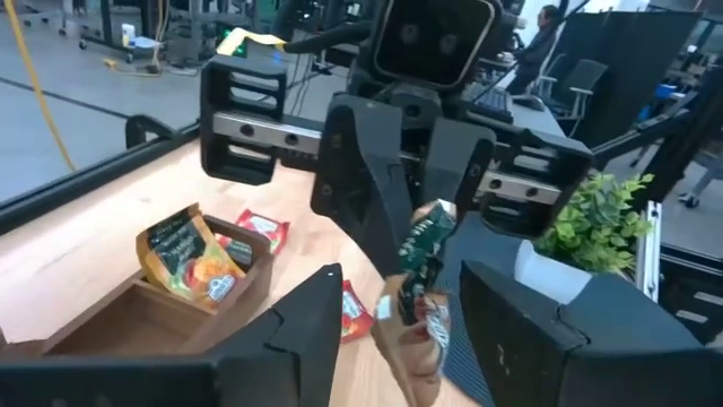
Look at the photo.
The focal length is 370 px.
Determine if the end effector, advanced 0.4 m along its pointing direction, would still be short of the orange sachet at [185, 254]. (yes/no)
No
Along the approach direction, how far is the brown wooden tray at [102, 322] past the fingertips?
Around 0.120 m
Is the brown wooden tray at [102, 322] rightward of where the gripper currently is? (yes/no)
No
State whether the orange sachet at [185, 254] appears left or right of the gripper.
Left
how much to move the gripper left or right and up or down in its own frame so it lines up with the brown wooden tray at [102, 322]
Left: 0.200 m, then down: 0.112 m
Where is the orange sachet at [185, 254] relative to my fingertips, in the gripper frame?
Left: 0.156 m, then down: 0.082 m, then forward: 0.168 m
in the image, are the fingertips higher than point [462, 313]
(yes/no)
Yes
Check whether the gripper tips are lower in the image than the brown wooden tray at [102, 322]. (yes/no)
No
